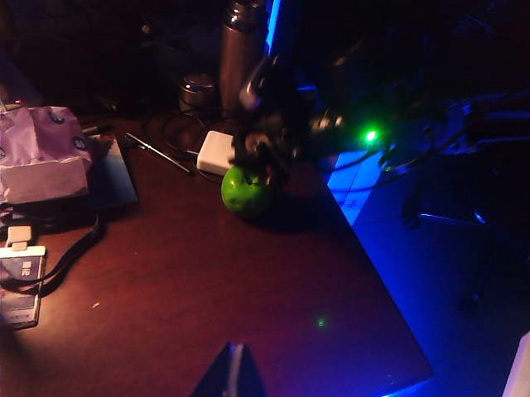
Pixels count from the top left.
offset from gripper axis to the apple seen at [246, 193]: 3.1 centimetres left; 17.0 centimetres down
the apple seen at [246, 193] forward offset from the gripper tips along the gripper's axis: 40.4 centimetres
